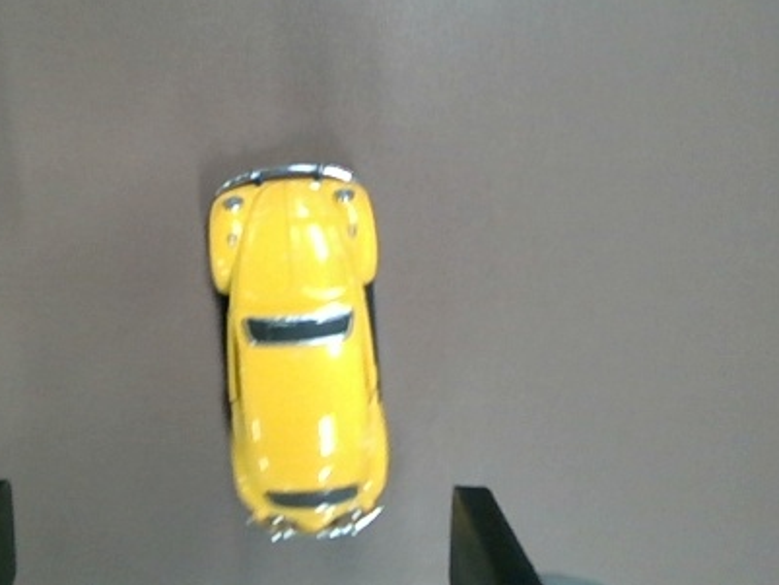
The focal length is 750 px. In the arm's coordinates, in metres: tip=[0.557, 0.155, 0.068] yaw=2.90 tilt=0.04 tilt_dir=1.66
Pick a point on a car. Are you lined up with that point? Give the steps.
Car: at (302, 370)
Going straight down, the gripper lands at: (245, 426)
Error right in the image ≈ 0.015 m
Error up in the image ≈ 0.017 m
Image right, in the arm's axes = (cos(yaw), sin(yaw)) = (cos(2.90), sin(2.90)) = (-0.971, 0.239)
Image up, in the arm's axes = (-sin(yaw), cos(yaw)) = (-0.239, -0.971)
Move = error right · image right + error up · image up = 0.015 · (-0.971, 0.239) + 0.017 · (-0.239, -0.971) = (-0.019, -0.013) m
Target = tip + move = (0.557, 0.155) + (-0.019, -0.013) = (0.538, 0.142) m
Distance to move = √((-0.019)² + (-0.013)²) = 0.023 m
Lined up (within 0.02 m)? 0.023 ≥ 0.02, so no
